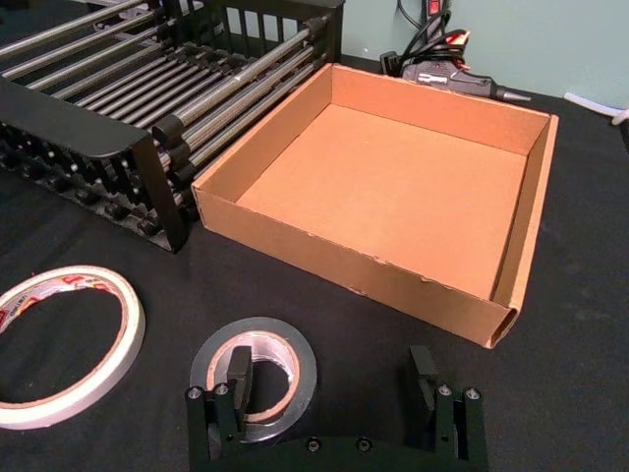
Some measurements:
With the gripper opened to 40 centimetres, will the brown box at 398,189 fit between the fingers?
1. Yes
2. No
1. Yes
Which has the larger distance to the camera, the small dark grey-silver tape roll at 248,331 or the brown box at 398,189?
1. the brown box
2. the small dark grey-silver tape roll
1. the brown box
Say the depth of the white tape at 44,412.
1. 18.2 centimetres
2. 25.9 centimetres
1. 18.2 centimetres
